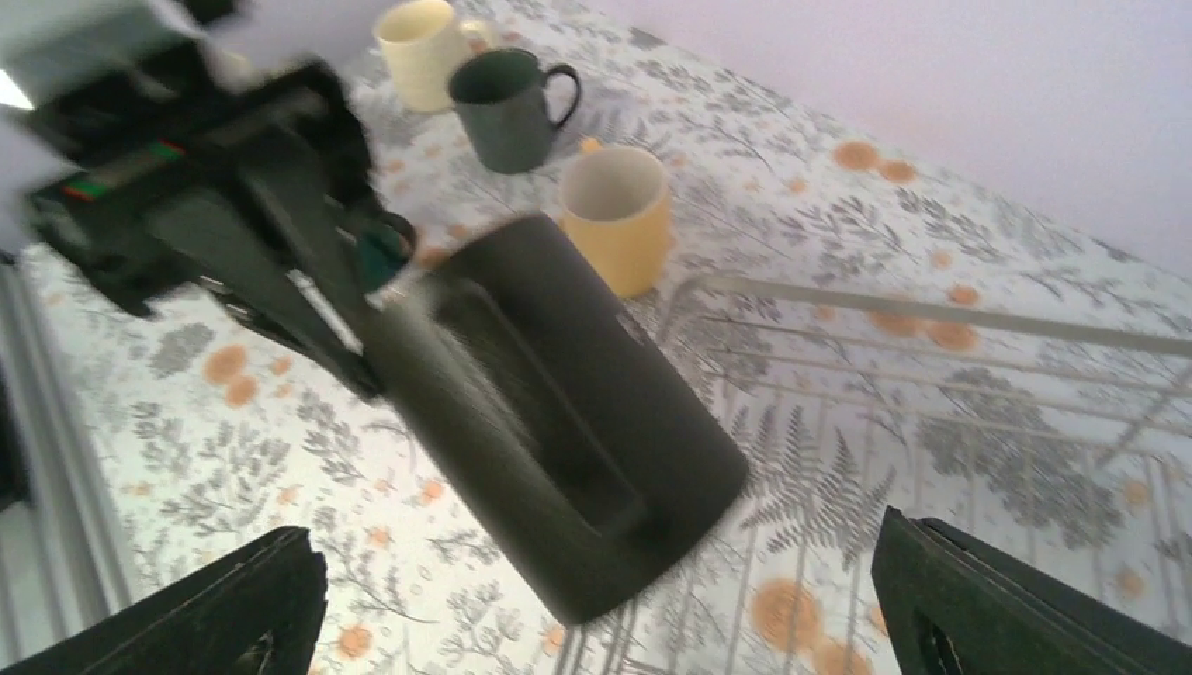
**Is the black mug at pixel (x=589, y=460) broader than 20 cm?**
No

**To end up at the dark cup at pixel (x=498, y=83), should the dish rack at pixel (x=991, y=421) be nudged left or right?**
Left

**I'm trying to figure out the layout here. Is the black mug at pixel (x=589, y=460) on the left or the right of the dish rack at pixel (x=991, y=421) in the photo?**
Left

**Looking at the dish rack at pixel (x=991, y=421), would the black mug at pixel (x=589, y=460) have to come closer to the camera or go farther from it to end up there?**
Farther

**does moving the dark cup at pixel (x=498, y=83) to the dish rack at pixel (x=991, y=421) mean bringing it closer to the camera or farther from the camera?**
Closer

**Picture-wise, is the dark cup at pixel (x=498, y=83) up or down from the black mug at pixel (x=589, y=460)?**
Up

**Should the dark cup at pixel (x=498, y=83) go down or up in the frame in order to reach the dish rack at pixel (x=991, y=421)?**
Down

